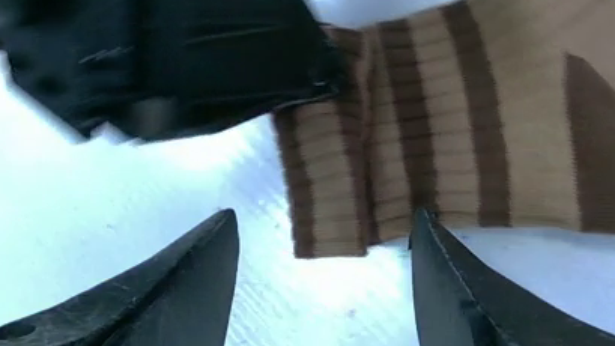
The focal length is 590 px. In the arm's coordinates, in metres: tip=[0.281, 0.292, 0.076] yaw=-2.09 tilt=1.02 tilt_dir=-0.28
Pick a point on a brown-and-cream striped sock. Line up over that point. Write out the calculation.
Brown-and-cream striped sock: pixel (543, 98)
Spot straight below the gripper: (391, 224)
Offset right in the picture ~ 0.052 m
Offset up in the picture ~ 0.040 m
Picture right, in the arm's axes = (cos(yaw), sin(yaw)) = (cos(-2.09), sin(-2.09)) = (-0.496, -0.868)
Picture up, in the arm's axes = (-sin(yaw), cos(yaw)) = (0.868, -0.496)
Move = offset right * picture right + offset up * picture up = 0.052 * (-0.496, -0.868) + 0.040 * (0.868, -0.496) = (0.009, -0.065) m
New position = tip + move = (0.281, 0.292) + (0.009, -0.065) = (0.290, 0.227) m
Distance to move = sqrt(0.009**2 + (-0.065)**2) = 0.066 m
Lined up before the move (within 0.02 m)? 0.066 >= 0.02, so no
